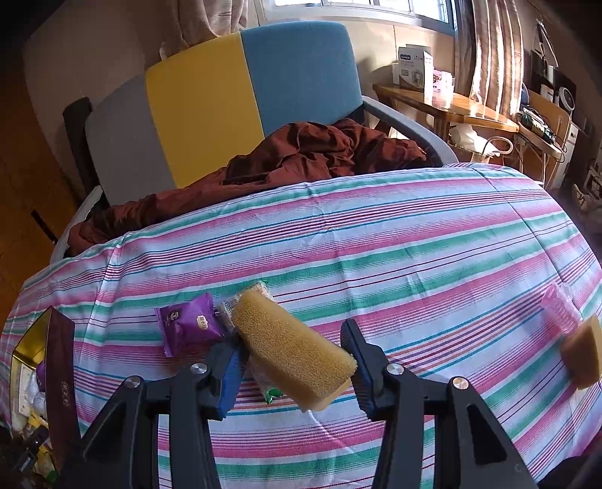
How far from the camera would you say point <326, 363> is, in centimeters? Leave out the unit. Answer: 8.6
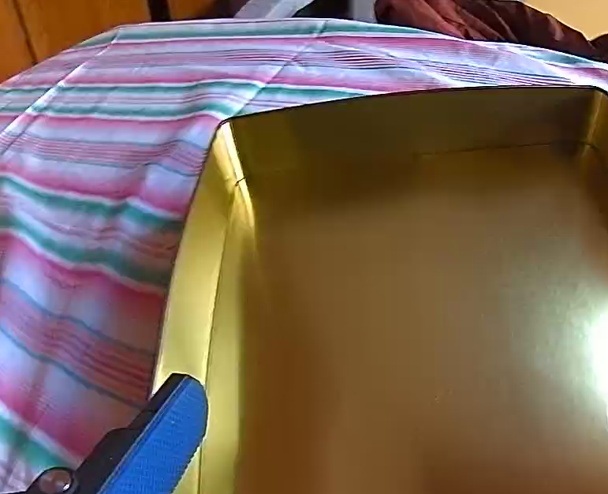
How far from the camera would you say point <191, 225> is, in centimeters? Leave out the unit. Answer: 25.5
